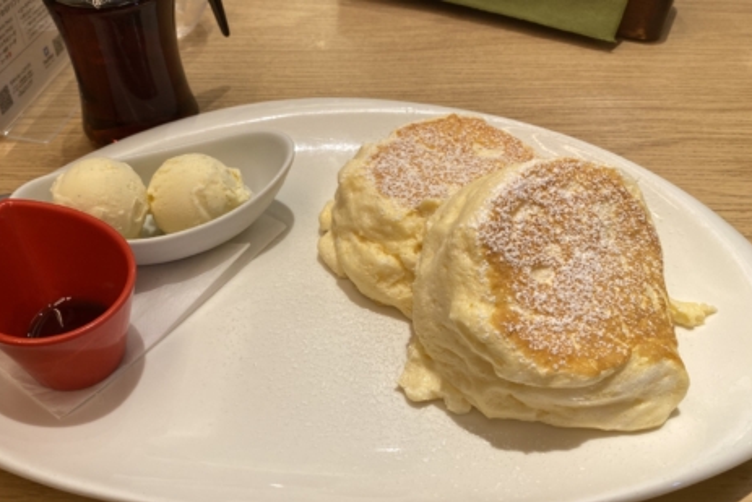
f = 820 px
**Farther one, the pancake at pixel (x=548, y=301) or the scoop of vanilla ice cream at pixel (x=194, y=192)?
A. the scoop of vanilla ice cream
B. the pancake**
A. the scoop of vanilla ice cream

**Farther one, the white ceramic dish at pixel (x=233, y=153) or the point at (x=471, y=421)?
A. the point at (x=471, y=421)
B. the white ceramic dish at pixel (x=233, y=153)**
B. the white ceramic dish at pixel (x=233, y=153)

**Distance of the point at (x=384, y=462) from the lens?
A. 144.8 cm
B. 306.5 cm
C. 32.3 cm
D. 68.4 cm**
C. 32.3 cm

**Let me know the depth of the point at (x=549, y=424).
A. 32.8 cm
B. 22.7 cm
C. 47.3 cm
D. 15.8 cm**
A. 32.8 cm

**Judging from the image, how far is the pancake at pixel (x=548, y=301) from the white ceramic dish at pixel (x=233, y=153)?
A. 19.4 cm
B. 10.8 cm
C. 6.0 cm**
A. 19.4 cm

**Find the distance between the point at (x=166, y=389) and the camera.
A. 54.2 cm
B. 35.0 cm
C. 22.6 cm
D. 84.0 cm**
B. 35.0 cm

